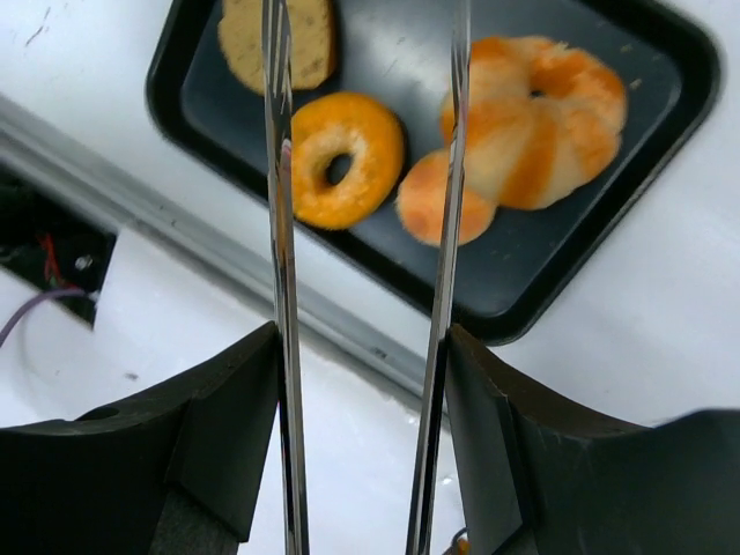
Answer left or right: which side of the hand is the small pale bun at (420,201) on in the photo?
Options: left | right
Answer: right
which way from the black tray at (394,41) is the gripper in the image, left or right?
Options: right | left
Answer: left
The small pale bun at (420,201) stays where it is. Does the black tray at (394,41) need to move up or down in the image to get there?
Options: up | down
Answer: down
